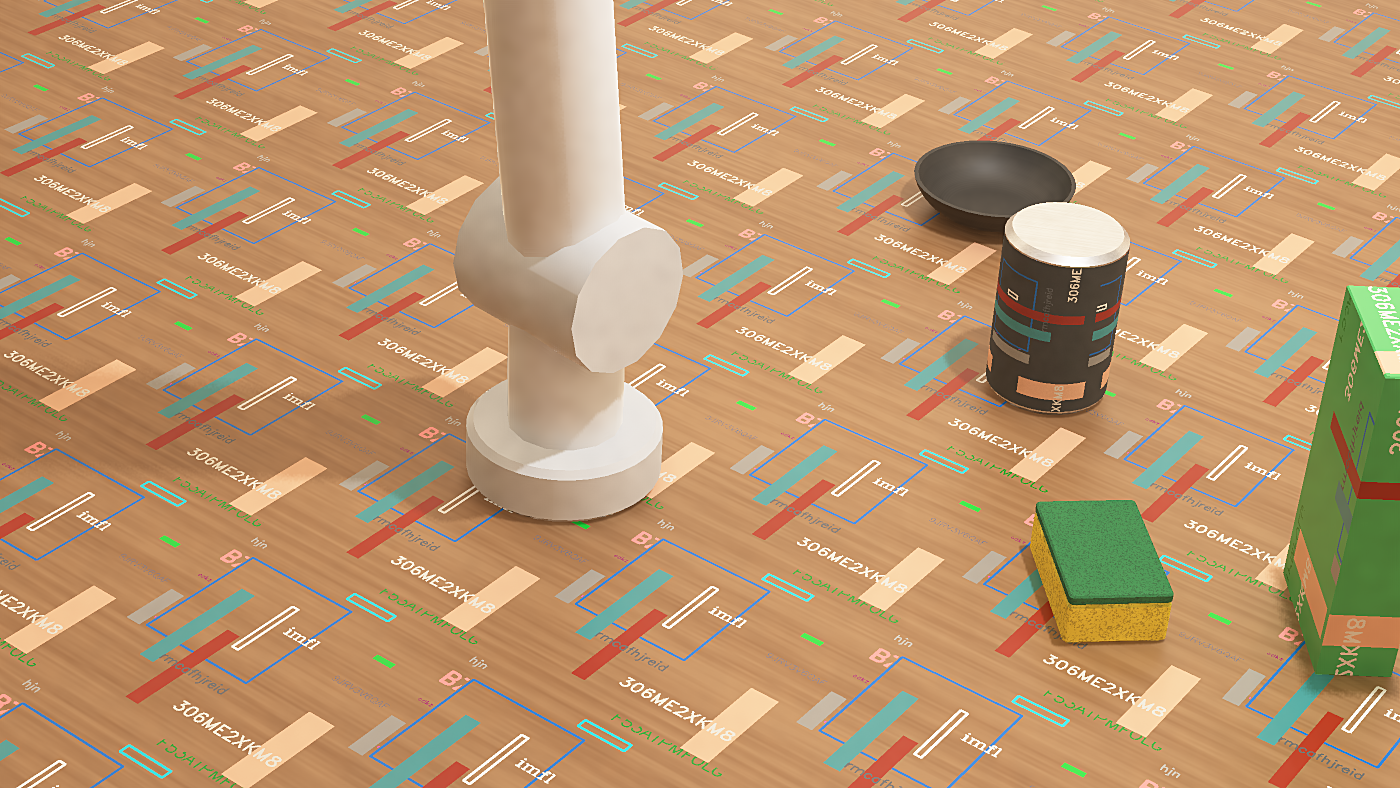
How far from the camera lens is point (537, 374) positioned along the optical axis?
1.357 m

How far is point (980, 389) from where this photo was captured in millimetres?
1518

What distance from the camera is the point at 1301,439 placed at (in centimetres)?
148.9

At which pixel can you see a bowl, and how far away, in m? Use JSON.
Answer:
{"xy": [990, 181], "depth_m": 1.733}

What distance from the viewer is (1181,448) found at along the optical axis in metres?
1.475

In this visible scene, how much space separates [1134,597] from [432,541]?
1.247ft

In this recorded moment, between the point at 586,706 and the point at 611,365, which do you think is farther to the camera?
the point at 611,365

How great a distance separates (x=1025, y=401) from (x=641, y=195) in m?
0.347

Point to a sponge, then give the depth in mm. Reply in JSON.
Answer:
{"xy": [1100, 571], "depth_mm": 1315}

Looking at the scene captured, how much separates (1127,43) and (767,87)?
0.305 metres

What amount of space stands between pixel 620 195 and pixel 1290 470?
0.442m

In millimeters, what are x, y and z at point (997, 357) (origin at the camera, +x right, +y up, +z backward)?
(179, 22, -1498)

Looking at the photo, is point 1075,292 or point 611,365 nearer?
point 611,365

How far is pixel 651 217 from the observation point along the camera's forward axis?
1679mm

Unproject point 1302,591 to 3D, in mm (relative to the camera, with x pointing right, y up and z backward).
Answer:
(323, -106, -1333)

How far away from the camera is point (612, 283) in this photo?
1311mm

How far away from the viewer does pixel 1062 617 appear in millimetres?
1312

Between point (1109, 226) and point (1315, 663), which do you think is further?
point (1109, 226)

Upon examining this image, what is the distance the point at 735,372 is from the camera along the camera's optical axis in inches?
59.88
